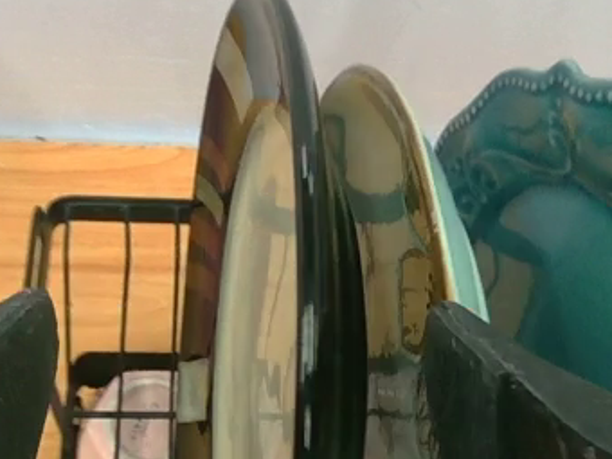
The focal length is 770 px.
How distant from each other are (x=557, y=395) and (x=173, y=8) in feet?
1.63

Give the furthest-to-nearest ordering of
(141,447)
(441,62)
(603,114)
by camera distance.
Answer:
(441,62) → (141,447) → (603,114)

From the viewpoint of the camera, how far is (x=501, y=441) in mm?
99

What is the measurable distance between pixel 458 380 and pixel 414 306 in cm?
4.8

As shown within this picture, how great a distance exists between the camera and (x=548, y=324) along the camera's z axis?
250mm

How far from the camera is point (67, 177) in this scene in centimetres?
61.7

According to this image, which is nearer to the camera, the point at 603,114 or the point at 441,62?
the point at 603,114

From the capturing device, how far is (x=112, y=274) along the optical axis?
579 mm

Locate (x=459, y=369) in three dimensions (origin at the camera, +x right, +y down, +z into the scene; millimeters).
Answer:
(23, 21, 120)

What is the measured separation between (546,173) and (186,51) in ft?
1.26

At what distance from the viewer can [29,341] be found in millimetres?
132

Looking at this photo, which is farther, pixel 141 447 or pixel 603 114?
pixel 141 447

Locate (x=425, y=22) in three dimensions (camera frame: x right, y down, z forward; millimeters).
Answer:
(88, -153, 573)

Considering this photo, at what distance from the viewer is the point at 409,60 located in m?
0.61

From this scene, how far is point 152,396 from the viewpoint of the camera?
1.284ft

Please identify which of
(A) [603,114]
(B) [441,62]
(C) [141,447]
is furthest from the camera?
(B) [441,62]

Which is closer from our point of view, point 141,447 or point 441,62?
point 141,447

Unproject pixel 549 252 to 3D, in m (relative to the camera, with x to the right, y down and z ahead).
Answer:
(0.078, 0.007, 0.253)

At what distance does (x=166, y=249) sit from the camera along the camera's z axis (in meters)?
0.60

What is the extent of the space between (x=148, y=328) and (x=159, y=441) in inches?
7.44

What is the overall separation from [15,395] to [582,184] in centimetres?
17.5

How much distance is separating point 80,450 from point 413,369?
0.919ft

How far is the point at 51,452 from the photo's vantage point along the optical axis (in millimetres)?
503
